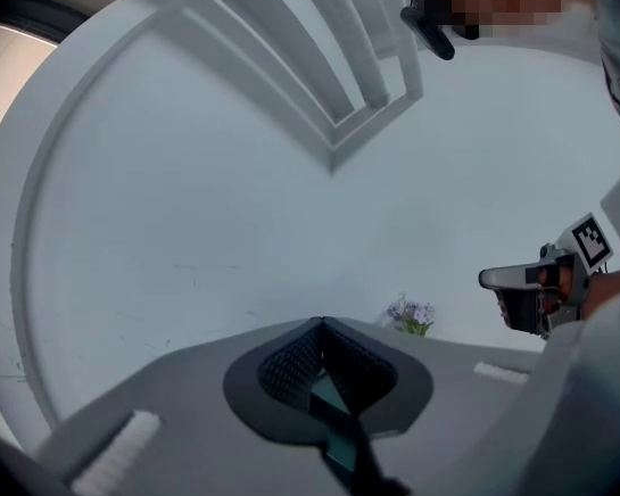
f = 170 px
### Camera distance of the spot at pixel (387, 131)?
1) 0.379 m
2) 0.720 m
2

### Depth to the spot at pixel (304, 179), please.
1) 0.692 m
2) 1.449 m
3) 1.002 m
1

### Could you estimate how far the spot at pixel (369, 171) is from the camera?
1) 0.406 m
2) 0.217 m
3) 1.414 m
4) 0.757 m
4

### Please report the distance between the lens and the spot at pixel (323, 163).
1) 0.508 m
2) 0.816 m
2

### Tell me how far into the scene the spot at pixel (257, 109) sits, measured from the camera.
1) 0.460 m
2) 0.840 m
1

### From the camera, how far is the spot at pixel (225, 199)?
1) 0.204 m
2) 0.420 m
2

